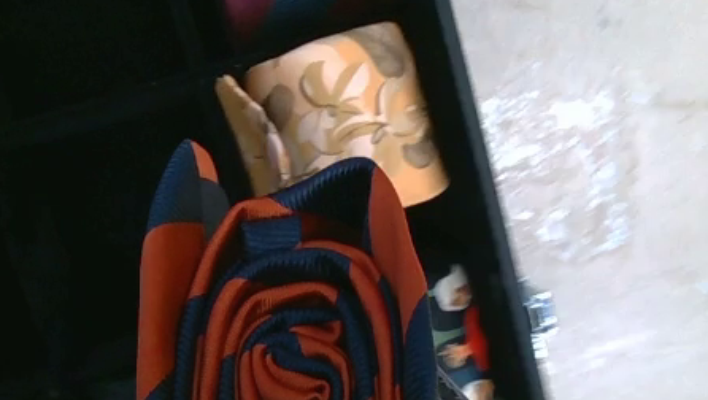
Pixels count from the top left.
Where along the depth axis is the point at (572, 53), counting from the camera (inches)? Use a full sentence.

From the look of it, the point at (572, 53) is 12.5 inches from the camera.

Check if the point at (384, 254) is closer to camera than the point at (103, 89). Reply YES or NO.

YES

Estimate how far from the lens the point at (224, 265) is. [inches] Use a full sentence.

From the viewpoint of this photo, the point at (224, 265) is 4.6 inches away.

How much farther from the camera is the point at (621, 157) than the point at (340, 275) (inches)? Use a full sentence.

Along the optical axis, the point at (621, 157) is offset behind the point at (340, 275) by 8.4 inches.

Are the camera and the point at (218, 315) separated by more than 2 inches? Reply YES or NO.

YES

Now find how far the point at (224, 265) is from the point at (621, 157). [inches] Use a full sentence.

A straight line from the point at (621, 157) to the point at (224, 265) would be 10.1 inches long.

